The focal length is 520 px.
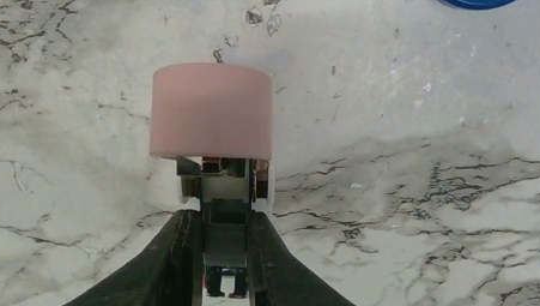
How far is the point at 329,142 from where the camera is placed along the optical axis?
16.3 centimetres

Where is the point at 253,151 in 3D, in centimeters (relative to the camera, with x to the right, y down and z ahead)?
(-0.3, 0.0, 9.2)

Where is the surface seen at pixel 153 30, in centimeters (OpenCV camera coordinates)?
(-3.3, -3.5, 14.7)

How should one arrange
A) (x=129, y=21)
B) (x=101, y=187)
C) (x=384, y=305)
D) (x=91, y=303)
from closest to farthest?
(x=91, y=303), (x=129, y=21), (x=101, y=187), (x=384, y=305)

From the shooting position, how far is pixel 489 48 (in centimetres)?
15.1

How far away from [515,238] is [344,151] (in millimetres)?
68

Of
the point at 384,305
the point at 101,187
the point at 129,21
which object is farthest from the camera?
the point at 384,305

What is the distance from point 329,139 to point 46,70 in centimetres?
8.8

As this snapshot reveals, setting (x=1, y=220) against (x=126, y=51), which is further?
(x=1, y=220)

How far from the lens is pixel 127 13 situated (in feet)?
0.475

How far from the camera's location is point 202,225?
14.2 cm

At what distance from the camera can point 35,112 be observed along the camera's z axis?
0.157 meters

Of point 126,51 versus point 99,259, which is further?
point 99,259

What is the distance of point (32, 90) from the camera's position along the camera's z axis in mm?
154

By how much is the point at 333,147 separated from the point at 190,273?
0.223ft

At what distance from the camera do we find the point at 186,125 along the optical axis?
8.8 cm

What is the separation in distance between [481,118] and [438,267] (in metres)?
0.056

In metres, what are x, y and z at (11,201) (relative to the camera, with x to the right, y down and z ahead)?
(-0.087, 0.016, 0.170)

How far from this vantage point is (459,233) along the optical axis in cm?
17.8

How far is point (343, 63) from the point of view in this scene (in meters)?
0.152

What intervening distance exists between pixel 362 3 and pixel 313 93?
0.095ft

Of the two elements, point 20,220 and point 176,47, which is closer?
point 176,47

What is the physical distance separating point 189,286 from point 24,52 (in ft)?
0.291
